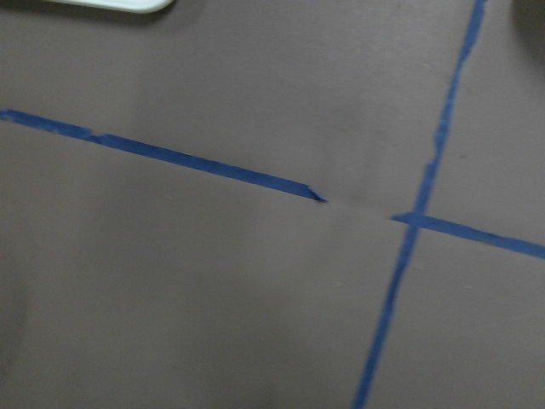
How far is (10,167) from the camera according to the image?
0.310 meters

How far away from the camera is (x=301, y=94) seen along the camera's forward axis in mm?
306

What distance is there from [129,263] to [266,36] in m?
0.208

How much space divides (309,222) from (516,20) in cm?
22.4

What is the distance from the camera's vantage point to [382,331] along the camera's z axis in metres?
0.315

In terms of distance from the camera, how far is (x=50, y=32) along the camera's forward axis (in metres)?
0.305

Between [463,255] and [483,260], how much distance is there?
0.016 meters

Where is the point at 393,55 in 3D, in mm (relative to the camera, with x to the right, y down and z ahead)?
(93, -114, 305)

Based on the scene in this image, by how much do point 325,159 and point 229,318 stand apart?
148 millimetres

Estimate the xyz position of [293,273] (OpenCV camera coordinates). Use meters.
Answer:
(0.016, 0.056, 0.313)

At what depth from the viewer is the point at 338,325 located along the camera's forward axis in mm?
315

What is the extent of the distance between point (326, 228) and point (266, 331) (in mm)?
95

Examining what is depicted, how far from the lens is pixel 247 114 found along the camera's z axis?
0.307 meters

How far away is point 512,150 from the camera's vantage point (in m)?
0.308

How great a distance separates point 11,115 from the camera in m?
0.308

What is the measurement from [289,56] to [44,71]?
0.628 feet

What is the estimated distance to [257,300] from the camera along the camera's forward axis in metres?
0.315

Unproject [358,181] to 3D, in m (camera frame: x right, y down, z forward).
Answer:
(0.067, -0.017, 0.309)
